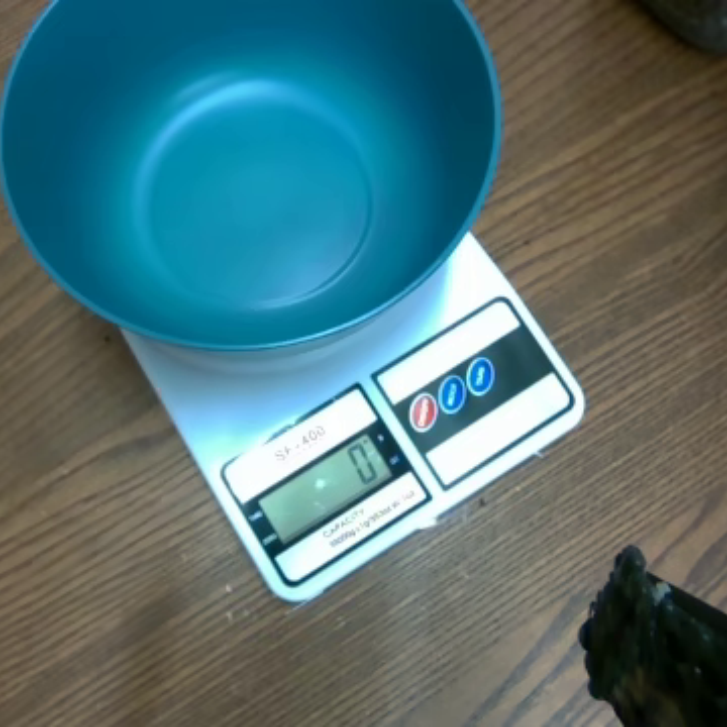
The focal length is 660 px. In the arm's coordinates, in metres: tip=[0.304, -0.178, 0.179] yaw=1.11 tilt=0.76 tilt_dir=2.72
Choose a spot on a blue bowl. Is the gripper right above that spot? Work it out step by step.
Blue bowl: at (249, 182)
Spot straight below the gripper: (308, 580)
Error right in the image ≈ -0.025 m
Error up in the image ≈ 0.162 m
Image right, in the arm's axes = (cos(yaw), sin(yaw)) = (cos(1.11), sin(1.11)) = (0.445, 0.896)
Image up, in the arm's axes = (-sin(yaw), cos(yaw)) = (-0.896, 0.445)
Move = error right × image right + error up × image up = -0.025 × (0.445, 0.896) + 0.162 × (-0.896, 0.445) = (-0.156, 0.050) m
New position = tip + move = (0.304, -0.178) + (-0.156, 0.050) = (0.148, -0.128) m
Distance to move = √((-0.156)² + 0.050²) = 0.164 m
Lined up (within 0.02 m)? 0.164 ≥ 0.02, so no
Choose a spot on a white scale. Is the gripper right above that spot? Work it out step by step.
White scale: at (465, 412)
Spot straight below the gripper: (308, 580)
Error right in the image ≈ 0.064 m
Error up in the image ≈ 0.066 m
Image right, in the arm's axes = (cos(yaw), sin(yaw)) = (cos(1.11), sin(1.11)) = (0.445, 0.896)
Image up, in the arm's axes = (-sin(yaw), cos(yaw)) = (-0.896, 0.445)
Move = error right × image right + error up × image up = 0.064 × (0.445, 0.896) + 0.066 × (-0.896, 0.445) = (-0.031, 0.087) m
New position = tip + move = (0.304, -0.178) + (-0.031, 0.087) = (0.273, -0.091) m
Distance to move = √((-0.031)² + 0.087²) = 0.092 m
Lined up (within 0.02 m)? 0.092 ≥ 0.02, so no
